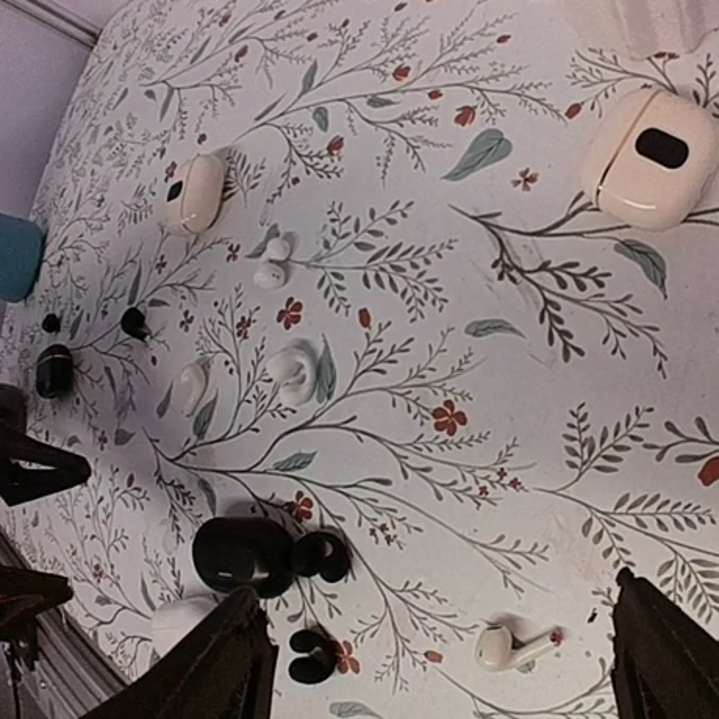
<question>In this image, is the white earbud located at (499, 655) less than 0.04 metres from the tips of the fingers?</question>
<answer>No.</answer>
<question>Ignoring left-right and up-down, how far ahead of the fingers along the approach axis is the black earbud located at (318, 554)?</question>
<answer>97 millimetres.</answer>
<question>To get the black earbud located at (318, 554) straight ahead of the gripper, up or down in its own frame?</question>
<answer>Down.</answer>
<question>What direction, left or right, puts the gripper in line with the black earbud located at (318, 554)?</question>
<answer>Left.</answer>
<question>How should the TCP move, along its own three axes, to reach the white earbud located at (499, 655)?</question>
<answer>23 millimetres to the right, 88 millimetres down and 43 millimetres forward.</answer>
